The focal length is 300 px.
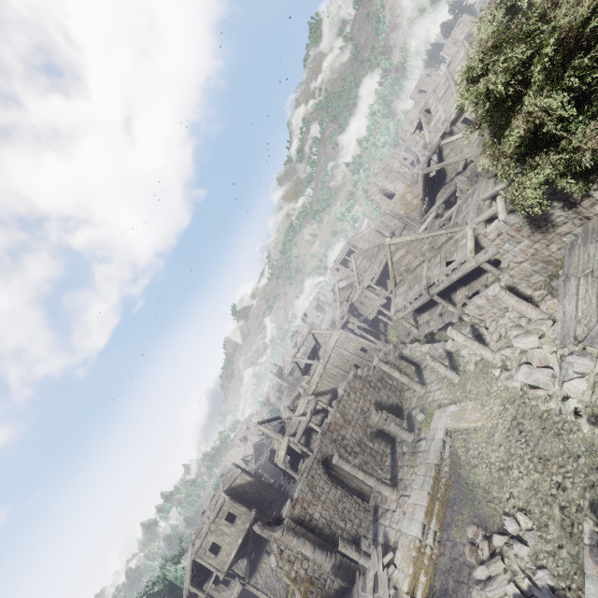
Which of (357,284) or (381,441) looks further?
(357,284)

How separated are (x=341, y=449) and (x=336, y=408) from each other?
264 cm

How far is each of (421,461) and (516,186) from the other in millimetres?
14045

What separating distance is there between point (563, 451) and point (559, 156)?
30.6ft

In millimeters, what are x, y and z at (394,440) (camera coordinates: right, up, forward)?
(6727, -9942, 21000)

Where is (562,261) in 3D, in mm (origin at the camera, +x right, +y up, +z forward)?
(11099, 1597, 12617)

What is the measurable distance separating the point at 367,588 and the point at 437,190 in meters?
32.8

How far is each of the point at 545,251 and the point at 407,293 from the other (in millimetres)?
10531

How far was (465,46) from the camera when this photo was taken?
27.9 metres

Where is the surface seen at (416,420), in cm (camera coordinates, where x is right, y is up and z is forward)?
(780, -811, 1989)

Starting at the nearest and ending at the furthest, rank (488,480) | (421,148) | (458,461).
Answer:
(488,480) < (458,461) < (421,148)

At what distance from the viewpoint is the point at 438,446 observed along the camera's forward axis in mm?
15797

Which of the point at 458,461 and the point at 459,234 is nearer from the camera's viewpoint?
the point at 458,461

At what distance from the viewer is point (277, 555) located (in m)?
16.7

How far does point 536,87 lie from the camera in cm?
916

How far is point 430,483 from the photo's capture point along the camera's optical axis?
1476cm

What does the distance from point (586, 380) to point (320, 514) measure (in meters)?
15.6

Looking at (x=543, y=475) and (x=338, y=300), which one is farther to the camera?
(x=338, y=300)

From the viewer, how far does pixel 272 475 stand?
226 ft

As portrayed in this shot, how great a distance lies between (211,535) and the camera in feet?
83.6

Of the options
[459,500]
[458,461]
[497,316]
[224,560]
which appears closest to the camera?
[459,500]

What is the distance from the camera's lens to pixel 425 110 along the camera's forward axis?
34.4m

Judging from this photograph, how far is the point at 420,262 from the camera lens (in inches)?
867
